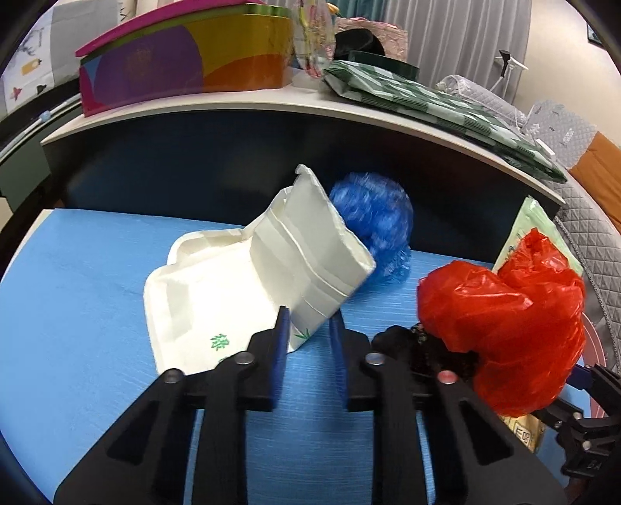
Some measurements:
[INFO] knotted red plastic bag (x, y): column 505, row 315
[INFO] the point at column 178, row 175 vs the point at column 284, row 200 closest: the point at column 284, row 200
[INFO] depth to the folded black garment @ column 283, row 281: not visible
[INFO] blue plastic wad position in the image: column 373, row 229
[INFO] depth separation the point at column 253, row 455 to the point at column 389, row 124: 4.0 centimeters
